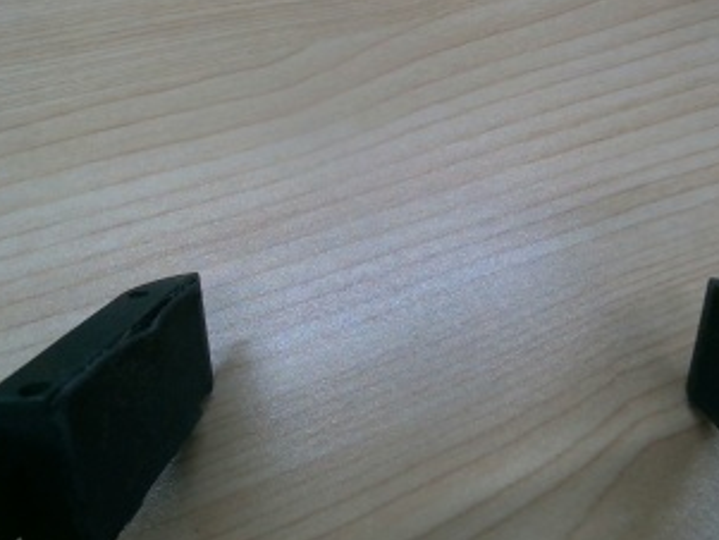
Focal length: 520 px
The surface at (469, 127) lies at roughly 12.9cm from the camera.
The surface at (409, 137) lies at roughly 12.8cm from the camera.
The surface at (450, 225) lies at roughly 11.7cm from the camera.
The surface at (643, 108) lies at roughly 12.9cm from the camera.
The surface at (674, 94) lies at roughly 13.0cm from the camera.
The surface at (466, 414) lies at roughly 10.0cm from the camera.
